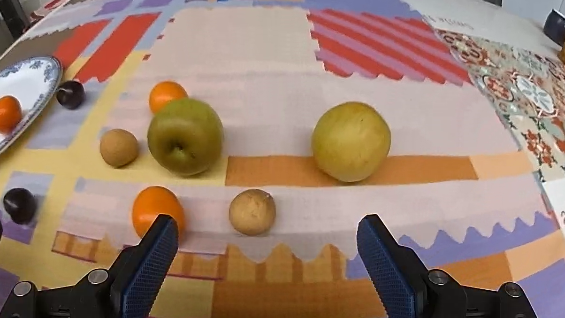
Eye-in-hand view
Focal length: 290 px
**Question:** If the left arm grips the green apple at [185, 138] across its width and the right arm grips the small brown fruit at [253, 212] the same way, which arm's gripper is open wider, right arm or left arm?
**Answer:** left arm

**Question:** If I exchange the positions of the green apple at [185, 138] and the yellow-green apple at [350, 142], which way does the yellow-green apple at [350, 142] travel in this photo, left or right?
**Answer:** left

**Question:** For someone standing behind the camera and facing the same way, is the yellow-green apple at [350, 142] to their left or right of the small brown fruit at [253, 212]?
**Answer:** right

**Question:** Zoomed in at the bottom of this image and scrolling up, which of the small brown fruit at [253, 212] or the green apple at [185, 138] comes into view first?
**Answer:** the small brown fruit

